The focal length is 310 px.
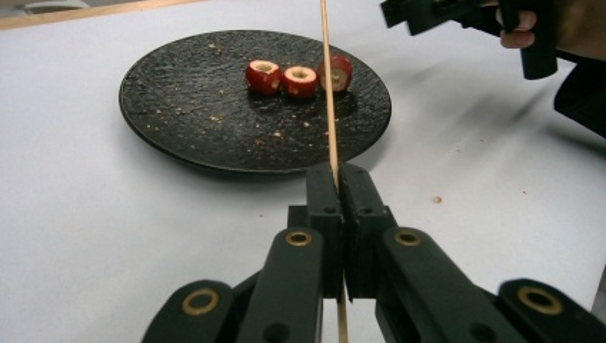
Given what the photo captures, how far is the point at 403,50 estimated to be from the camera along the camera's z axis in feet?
1.262

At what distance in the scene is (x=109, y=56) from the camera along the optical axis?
29.9 centimetres

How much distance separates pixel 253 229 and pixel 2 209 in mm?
139

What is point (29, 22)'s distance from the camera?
356mm

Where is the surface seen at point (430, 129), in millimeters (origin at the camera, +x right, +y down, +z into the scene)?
(112, -37, 271)

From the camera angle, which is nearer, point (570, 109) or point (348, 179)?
point (348, 179)

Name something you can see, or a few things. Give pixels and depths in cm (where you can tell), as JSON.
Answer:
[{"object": "black plate", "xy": [177, 116], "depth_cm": 22.3}, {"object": "thin wooden skewer", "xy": [329, 105]}]

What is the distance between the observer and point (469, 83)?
340mm

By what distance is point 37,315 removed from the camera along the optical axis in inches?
5.35

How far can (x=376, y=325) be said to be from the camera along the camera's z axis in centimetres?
14.9

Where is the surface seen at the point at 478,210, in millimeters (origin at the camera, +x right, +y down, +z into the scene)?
(117, 26, 207)

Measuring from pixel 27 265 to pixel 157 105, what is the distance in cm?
12.3

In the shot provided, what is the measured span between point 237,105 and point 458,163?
179 millimetres

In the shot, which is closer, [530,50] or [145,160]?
[145,160]

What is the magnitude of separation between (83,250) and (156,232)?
0.035 meters

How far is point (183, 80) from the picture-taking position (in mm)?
258

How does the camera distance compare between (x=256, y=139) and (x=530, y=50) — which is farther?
(x=530, y=50)

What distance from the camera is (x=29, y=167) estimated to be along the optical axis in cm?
19.3
